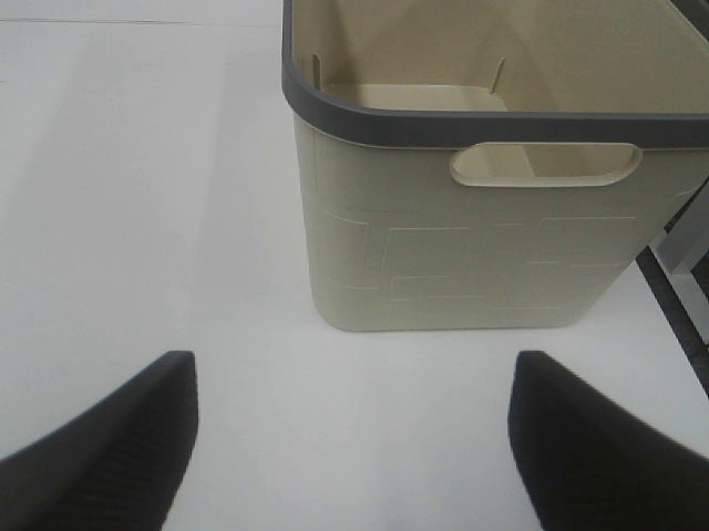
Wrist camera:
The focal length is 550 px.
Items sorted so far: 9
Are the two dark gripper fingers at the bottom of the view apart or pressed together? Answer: Apart
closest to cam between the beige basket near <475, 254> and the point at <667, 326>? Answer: The beige basket near <475, 254>, it seems.
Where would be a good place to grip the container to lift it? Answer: By the handle opening or the rim
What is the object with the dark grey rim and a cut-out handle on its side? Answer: A plastic basket
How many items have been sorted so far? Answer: So far, 9 items have been sorted.
